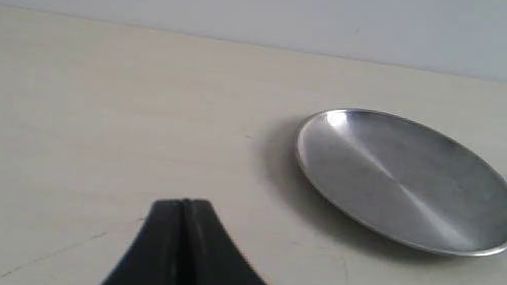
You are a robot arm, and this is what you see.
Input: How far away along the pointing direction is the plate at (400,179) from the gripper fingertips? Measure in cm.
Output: Around 32.3 centimeters.
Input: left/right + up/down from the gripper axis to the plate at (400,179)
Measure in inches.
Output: 8.2 inches to the right, then 6.5 inches down.
